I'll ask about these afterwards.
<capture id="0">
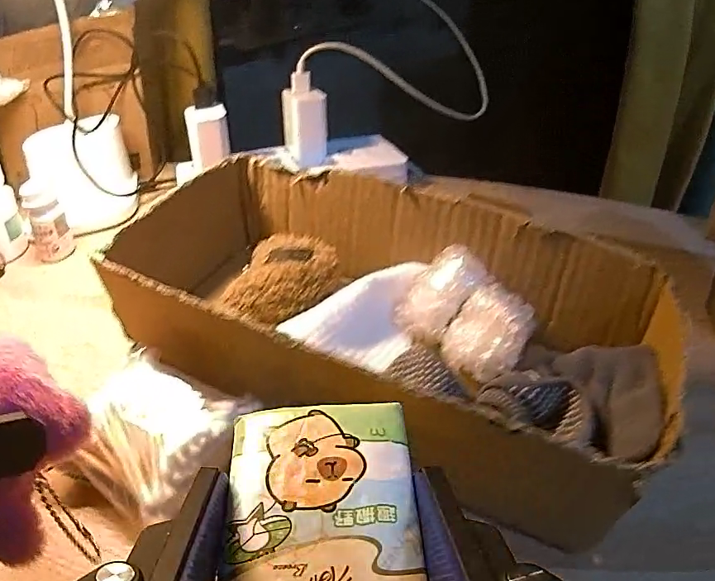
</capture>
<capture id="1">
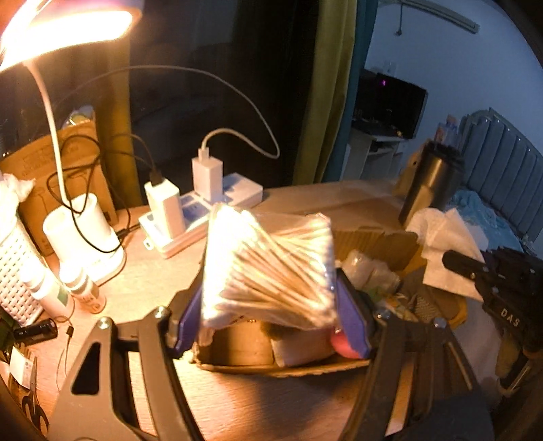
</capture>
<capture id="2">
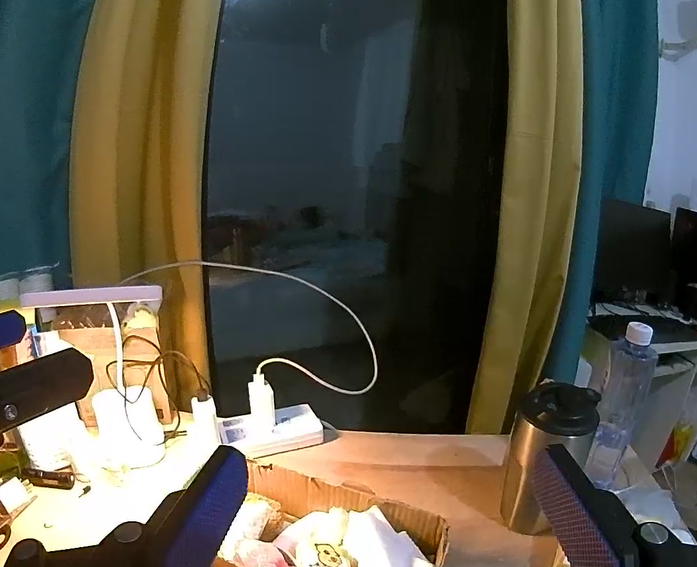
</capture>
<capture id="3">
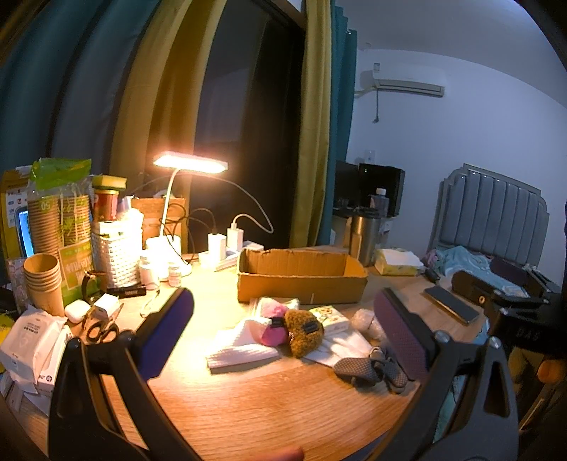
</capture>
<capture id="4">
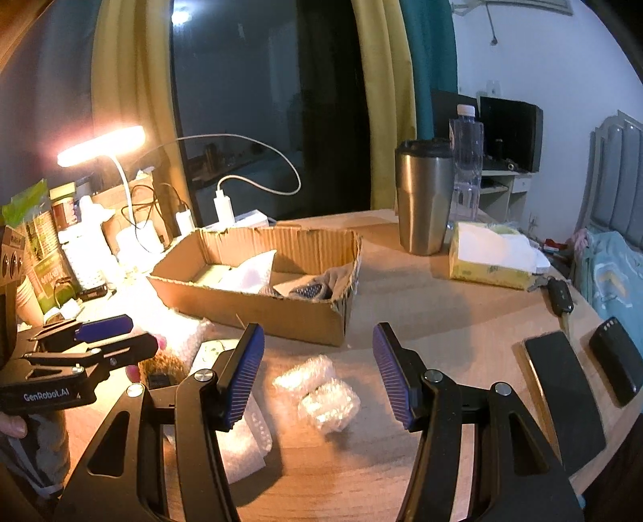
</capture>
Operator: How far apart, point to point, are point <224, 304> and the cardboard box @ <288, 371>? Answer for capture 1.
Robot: I get 6.6 centimeters.
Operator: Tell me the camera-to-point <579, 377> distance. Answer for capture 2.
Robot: Maybe 104.1 centimeters.
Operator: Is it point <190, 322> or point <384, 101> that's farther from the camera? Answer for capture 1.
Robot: I think point <384, 101>.
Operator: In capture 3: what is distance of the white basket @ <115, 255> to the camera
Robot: It's roughly 32.2 centimeters from the lens.
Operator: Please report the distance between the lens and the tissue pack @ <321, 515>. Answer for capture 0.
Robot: Looks like 10.3 centimeters.
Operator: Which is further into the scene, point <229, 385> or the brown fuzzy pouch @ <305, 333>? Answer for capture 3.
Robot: I'd go with the brown fuzzy pouch @ <305, 333>.
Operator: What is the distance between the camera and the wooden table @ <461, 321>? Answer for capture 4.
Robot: Depth: 23.7 centimeters.
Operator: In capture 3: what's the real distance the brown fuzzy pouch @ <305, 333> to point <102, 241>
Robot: Around 39.1 centimeters.
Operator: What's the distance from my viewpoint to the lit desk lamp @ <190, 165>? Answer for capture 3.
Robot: 36.0 centimeters.
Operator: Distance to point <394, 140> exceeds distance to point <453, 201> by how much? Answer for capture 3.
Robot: by 27.3 centimeters
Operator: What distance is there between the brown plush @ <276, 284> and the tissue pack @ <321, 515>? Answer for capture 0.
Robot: It's about 16.0 centimeters.
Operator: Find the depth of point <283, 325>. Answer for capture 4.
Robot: Its depth is about 23.6 centimeters.
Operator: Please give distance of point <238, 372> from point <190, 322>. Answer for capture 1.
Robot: 5.7 centimeters or so.
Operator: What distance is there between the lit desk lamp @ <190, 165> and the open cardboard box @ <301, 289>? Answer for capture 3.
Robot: Somewhere around 30.9 centimeters.
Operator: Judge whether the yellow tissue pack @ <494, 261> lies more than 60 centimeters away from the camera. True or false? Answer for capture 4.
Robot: False
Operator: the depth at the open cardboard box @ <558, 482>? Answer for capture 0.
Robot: Around 14.5 centimeters.
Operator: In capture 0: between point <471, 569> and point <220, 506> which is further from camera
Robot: Point <220, 506> is deeper.
